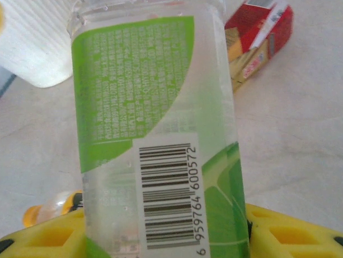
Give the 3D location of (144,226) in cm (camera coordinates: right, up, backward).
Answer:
(-0.7, -2.5, -5.5)

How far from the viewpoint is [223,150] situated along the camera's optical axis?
0.06 meters

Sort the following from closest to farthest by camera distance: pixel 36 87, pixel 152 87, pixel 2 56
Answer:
1. pixel 152 87
2. pixel 2 56
3. pixel 36 87

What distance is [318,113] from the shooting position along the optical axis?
241mm

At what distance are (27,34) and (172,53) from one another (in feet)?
1.36

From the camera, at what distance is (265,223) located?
70 millimetres

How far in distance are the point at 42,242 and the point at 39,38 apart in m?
0.41

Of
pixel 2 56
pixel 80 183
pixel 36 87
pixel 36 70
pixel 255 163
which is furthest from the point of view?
pixel 36 87

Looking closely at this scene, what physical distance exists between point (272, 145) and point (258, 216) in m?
0.19

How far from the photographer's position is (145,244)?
5.5 centimetres

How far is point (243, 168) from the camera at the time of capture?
24.5cm

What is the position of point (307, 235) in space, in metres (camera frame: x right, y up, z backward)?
(0.041, -0.032, -0.067)

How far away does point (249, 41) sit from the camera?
0.807 ft

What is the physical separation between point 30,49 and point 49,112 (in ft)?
0.39

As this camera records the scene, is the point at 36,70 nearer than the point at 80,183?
No

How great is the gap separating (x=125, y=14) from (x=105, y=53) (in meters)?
0.01

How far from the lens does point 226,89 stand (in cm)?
6.3

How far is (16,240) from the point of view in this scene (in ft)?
0.20

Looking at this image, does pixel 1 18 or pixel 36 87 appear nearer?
pixel 1 18

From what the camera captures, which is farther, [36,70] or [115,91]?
[36,70]

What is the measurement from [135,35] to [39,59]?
0.43 meters

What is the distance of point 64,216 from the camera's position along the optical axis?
77 mm

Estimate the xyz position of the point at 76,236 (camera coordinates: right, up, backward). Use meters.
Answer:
(-0.028, -0.032, -0.064)
